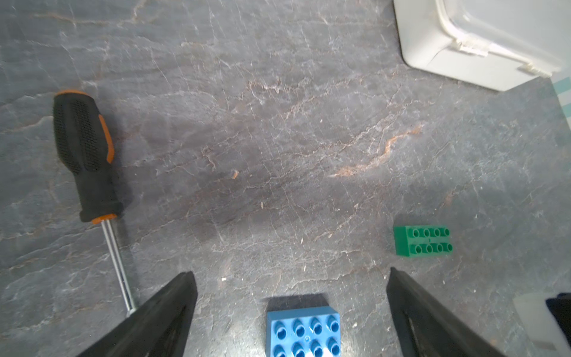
Teleop question: on the wrist feed, do I drive up or down to aim at the black-and-orange screwdriver at x=85, y=154?
=> Up
Lining up with the long blue brick at x=304, y=333 — what's the left/right and up/down move for the gripper?
=> 0.01 metres to the right, 0.10 metres down
I need the distance from the fingertips to the long green brick at x=422, y=240.
=> Approximately 0.20 metres
What's the approach distance from the fingertips to the black-and-orange screwdriver at x=85, y=154?
=> Approximately 0.07 metres
State whether the black-and-orange screwdriver at x=85, y=154 appears left or right of the gripper.
=> Left
